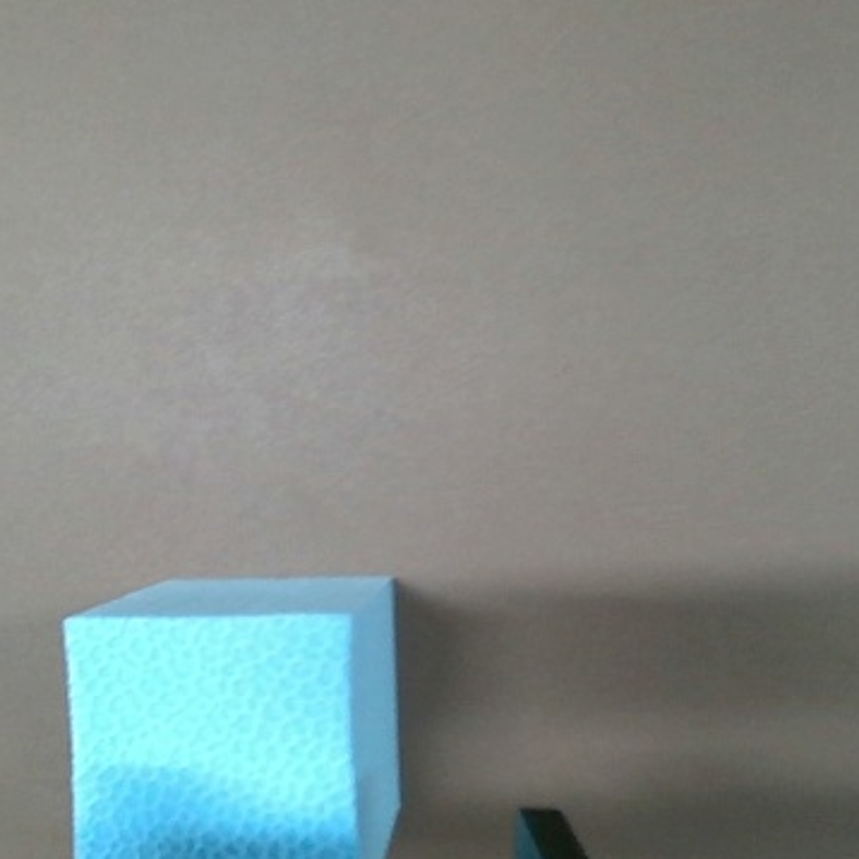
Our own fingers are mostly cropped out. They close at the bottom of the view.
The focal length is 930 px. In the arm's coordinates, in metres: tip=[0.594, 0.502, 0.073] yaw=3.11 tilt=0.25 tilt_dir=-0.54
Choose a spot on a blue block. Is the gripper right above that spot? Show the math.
Blue block: at (233, 701)
Going straight down, the gripper lands at: (269, 801)
Error right in the picture ≈ -0.007 m
Error up in the picture ≈ 0.019 m
Picture right, in the arm's axes = (cos(yaw), sin(yaw)) = (cos(3.11), sin(3.11)) = (-1.000, 0.032)
Picture up, in the arm's axes = (-sin(yaw), cos(yaw)) = (-0.032, -1.000)
Move = error right * picture right + error up * picture up = -0.007 * (-1.000, 0.032) + 0.019 * (-0.032, -1.000) = (0.006, -0.019) m
New position = tip + move = (0.594, 0.502) + (0.006, -0.019) = (0.600, 0.483) m
Length of the move = sqrt(0.006^2 + (-0.019)^2) = 0.01992 m
Lined up (within 0.02 m)? 0.01992 < 0.02, so yes
